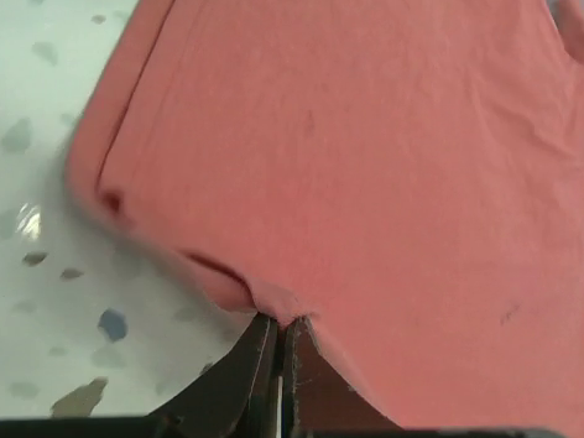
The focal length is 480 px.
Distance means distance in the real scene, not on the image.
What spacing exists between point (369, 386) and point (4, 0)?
29.4cm

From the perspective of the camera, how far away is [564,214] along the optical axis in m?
0.52

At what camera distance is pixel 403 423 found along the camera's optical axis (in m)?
0.34

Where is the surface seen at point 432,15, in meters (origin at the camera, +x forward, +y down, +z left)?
(0.397, -0.167, -0.115)

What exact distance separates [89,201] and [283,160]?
115 millimetres

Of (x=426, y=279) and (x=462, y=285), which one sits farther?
(x=462, y=285)

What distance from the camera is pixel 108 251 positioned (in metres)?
0.23

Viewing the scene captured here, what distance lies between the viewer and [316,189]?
0.31 meters

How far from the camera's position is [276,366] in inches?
3.84

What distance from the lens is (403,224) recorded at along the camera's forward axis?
356mm

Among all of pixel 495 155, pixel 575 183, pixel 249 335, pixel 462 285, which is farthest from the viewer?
pixel 575 183

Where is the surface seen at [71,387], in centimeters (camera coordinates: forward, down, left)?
(21.4, 7.5, 9.9)

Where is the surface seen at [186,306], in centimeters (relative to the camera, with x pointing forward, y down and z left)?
(25.1, 4.5, 5.5)

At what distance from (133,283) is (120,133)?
72mm

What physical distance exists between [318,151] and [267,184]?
46 mm

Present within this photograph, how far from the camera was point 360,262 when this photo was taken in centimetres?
32.7

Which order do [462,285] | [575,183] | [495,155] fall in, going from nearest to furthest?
[462,285] < [495,155] < [575,183]

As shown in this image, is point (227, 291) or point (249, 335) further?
point (227, 291)

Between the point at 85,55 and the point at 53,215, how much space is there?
0.253 feet

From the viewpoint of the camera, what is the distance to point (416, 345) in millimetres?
356

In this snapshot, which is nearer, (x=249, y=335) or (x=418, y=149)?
(x=249, y=335)

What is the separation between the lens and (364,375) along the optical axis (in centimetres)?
32.2

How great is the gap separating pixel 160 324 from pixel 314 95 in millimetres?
169
